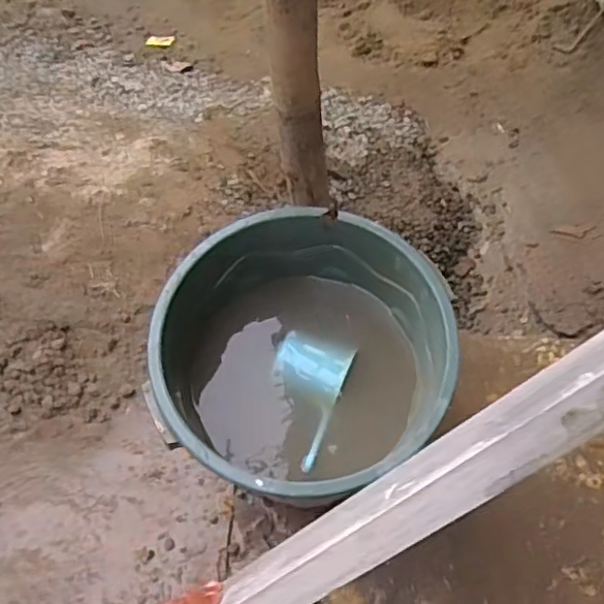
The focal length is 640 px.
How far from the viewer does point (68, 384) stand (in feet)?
4.856

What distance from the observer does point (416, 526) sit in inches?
15.21

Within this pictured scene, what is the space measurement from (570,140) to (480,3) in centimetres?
62.2

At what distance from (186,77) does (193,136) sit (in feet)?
1.846

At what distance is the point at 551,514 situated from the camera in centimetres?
133.0

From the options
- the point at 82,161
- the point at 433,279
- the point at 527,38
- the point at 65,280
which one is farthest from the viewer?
the point at 527,38

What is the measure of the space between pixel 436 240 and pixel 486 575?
2.996 ft

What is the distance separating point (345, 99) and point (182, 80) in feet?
1.869

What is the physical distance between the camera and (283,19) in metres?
0.999

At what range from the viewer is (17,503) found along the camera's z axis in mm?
1380

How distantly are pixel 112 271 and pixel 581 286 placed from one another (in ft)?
4.130

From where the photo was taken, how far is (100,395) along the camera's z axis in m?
1.468

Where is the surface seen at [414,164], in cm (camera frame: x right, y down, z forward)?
(34.7, -42.4, 198.5)

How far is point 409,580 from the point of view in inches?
50.14

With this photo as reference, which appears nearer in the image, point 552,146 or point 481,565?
point 481,565

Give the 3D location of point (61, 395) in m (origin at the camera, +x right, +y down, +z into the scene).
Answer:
(-0.550, 0.215, 1.472)

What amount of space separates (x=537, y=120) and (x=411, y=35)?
0.530m

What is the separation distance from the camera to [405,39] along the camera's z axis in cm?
221.2

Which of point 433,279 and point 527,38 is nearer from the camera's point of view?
point 433,279

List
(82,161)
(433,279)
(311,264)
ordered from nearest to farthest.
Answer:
(433,279) < (311,264) < (82,161)

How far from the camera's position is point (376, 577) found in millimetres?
1277

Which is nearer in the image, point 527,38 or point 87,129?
point 87,129

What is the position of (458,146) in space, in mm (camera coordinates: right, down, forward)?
(499, -496, 2046)
